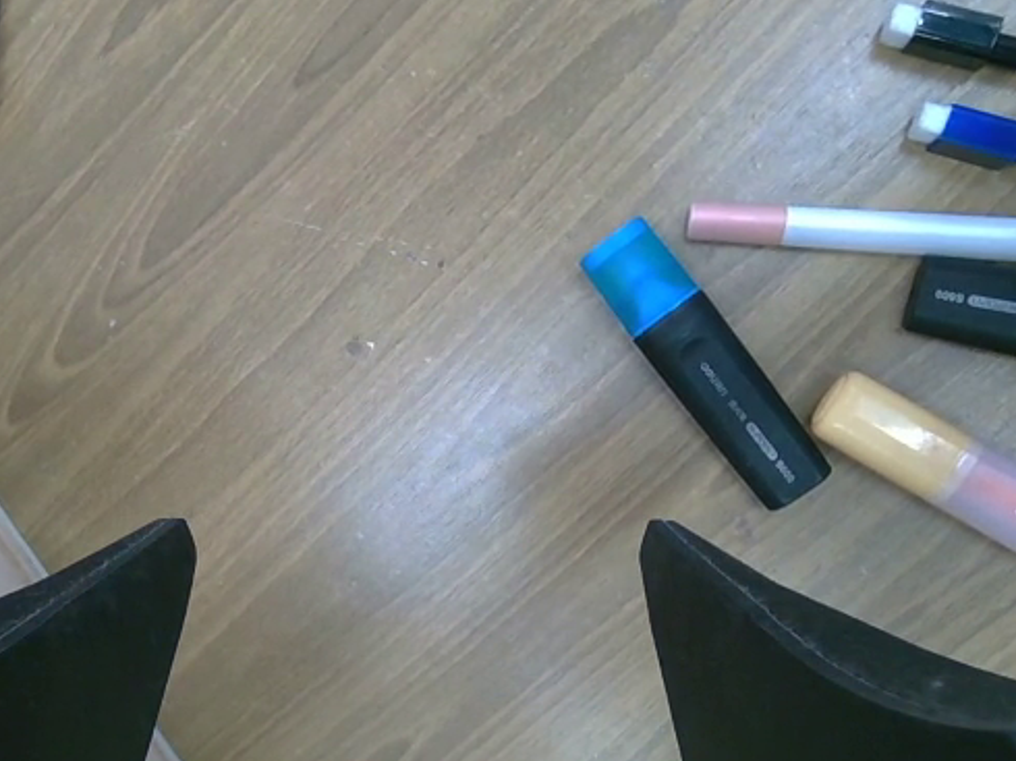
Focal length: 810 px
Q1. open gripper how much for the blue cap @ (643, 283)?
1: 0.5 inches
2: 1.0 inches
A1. 2: 1.0 inches

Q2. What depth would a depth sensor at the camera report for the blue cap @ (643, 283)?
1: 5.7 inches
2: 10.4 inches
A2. 2: 10.4 inches

